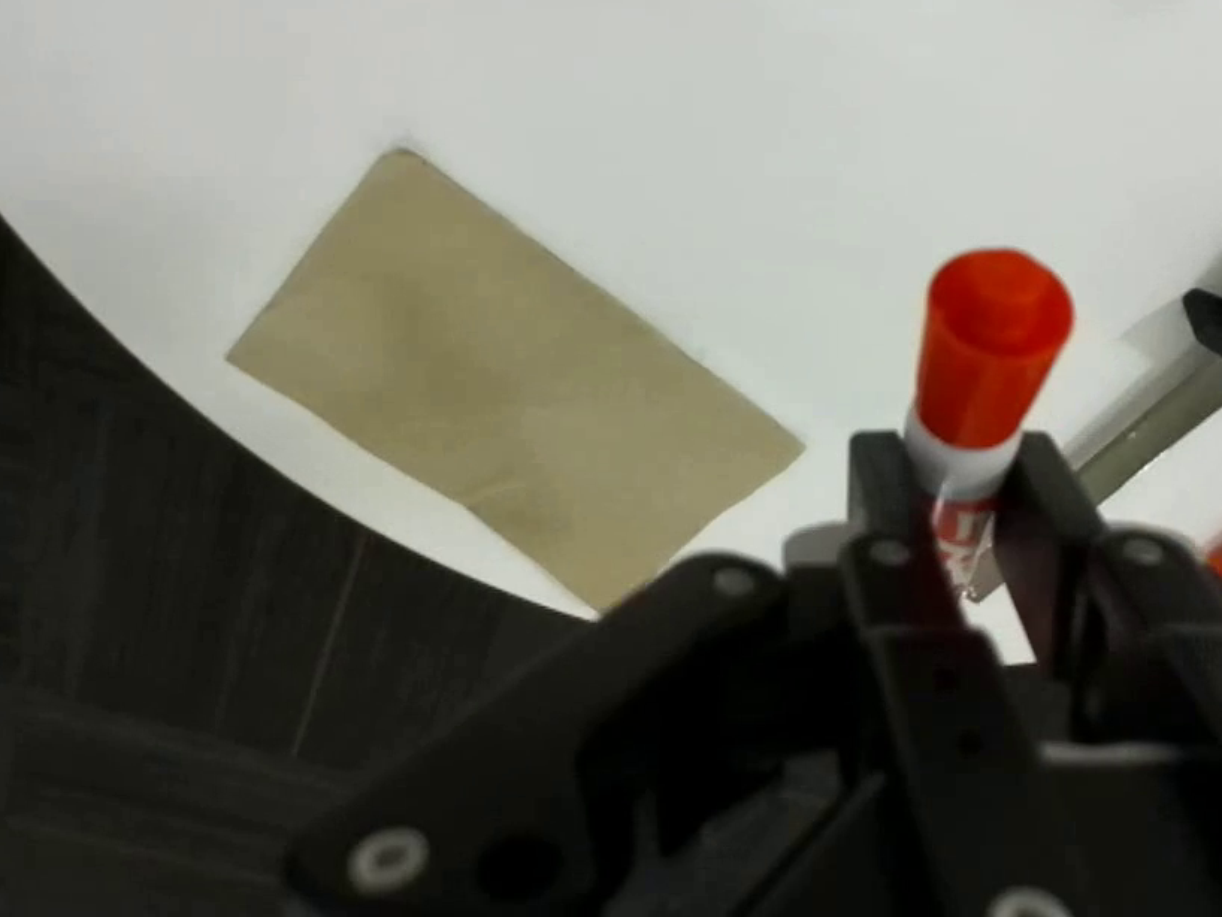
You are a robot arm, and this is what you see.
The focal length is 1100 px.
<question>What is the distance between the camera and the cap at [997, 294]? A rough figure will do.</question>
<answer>13 centimetres</answer>
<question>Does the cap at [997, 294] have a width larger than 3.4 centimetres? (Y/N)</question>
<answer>N</answer>
